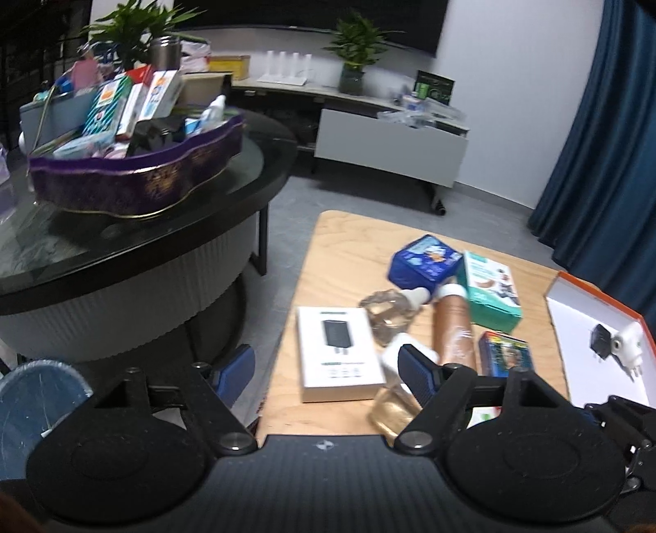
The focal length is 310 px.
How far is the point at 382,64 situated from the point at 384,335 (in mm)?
1413

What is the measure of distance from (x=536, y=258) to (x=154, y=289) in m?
1.496

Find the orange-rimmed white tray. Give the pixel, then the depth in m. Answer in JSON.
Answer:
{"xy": [574, 324], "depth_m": 0.308}

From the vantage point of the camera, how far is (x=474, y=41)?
0.977 m

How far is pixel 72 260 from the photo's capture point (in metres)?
0.171

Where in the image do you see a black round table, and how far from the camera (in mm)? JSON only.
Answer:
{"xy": [135, 246], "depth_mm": 199}

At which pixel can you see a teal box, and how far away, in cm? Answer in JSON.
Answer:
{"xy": [490, 291], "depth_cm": 28.1}

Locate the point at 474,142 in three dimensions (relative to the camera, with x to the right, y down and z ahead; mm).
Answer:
(762, -718, 1343)

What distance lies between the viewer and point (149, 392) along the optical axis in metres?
0.075

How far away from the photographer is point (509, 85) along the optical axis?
1.077m

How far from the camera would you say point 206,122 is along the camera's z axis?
0.308m

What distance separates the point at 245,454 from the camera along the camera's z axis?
54 millimetres

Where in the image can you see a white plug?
(627, 349)

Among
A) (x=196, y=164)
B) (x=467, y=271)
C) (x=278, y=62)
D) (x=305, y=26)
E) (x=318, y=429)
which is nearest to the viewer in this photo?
(x=318, y=429)

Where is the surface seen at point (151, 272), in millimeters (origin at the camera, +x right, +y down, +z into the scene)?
(-185, -9, 286)

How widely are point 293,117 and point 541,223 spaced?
4.484 ft

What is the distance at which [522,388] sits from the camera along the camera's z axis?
7.6 centimetres

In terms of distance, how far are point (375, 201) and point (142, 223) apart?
1124 mm

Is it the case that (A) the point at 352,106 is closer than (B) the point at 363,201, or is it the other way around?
(A) the point at 352,106

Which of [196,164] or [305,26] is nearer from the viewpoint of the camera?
[196,164]

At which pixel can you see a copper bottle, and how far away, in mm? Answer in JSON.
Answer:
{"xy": [453, 332], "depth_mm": 239}

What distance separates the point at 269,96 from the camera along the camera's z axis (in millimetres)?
1036

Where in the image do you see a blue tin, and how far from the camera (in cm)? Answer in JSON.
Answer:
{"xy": [424, 263], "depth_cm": 29.5}
